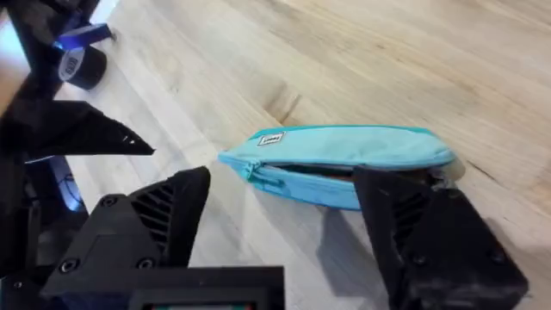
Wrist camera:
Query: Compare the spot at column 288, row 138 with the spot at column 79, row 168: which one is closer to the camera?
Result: Pretty sure it's the spot at column 288, row 138.
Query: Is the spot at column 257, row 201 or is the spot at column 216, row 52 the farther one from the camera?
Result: The spot at column 216, row 52 is farther.
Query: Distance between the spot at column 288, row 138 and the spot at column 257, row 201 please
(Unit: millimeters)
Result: Roughly 108 mm.
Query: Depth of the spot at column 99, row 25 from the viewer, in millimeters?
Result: Roughly 684 mm.
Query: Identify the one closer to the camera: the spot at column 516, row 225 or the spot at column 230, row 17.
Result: The spot at column 516, row 225, it seems.
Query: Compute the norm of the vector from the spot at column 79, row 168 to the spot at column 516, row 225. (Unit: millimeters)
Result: 709 mm
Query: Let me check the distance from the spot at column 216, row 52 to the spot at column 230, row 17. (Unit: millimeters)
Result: About 63 mm.
